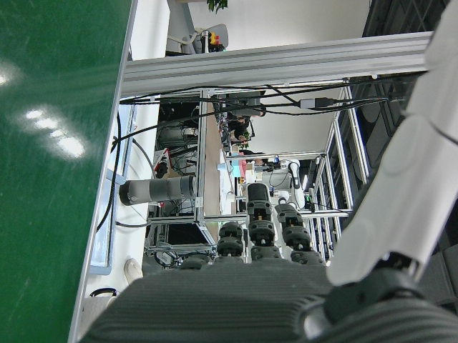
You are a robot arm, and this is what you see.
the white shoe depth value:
102.4 cm
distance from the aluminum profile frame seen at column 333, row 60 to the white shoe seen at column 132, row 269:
82.7 cm
